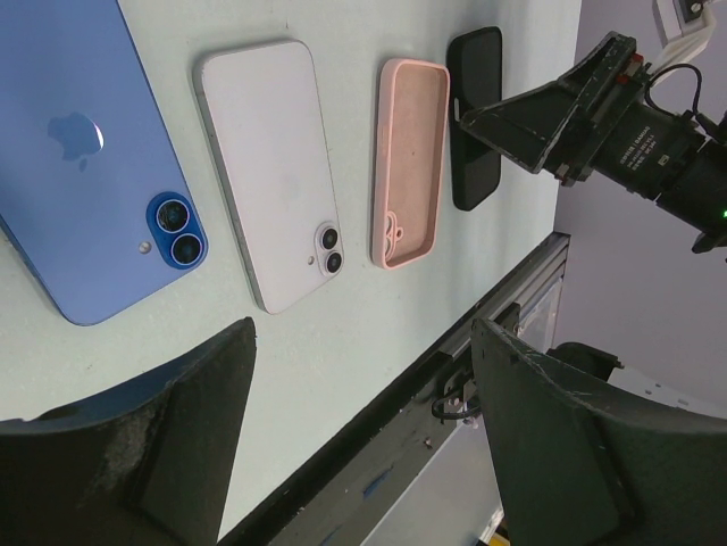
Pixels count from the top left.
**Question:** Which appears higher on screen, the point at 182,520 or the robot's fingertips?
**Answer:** the robot's fingertips

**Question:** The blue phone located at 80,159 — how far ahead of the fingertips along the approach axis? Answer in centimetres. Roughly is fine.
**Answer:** about 6 centimetres

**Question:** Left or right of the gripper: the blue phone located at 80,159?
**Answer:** left

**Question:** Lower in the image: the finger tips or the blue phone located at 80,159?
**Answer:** the finger tips

